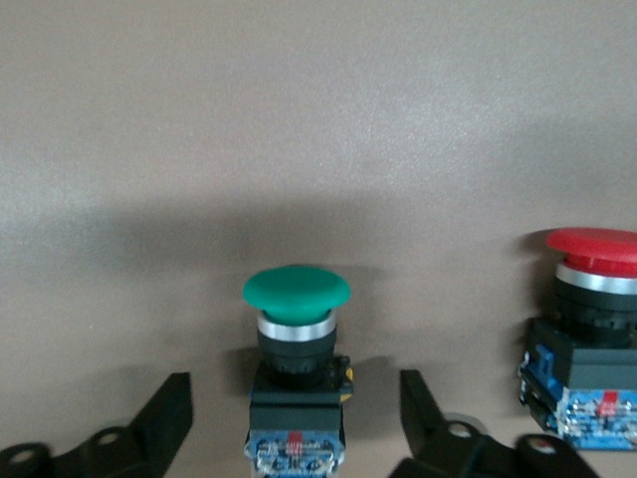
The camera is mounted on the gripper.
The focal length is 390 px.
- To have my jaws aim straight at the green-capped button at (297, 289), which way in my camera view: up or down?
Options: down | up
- up
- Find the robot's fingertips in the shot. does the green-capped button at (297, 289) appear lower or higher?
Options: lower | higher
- higher
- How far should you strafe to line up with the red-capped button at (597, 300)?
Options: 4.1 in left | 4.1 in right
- 4.1 in right
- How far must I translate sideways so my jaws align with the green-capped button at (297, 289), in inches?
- 0.1 in right
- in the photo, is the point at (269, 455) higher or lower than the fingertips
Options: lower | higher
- lower
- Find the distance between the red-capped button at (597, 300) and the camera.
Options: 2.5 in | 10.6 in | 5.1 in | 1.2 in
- 5.1 in
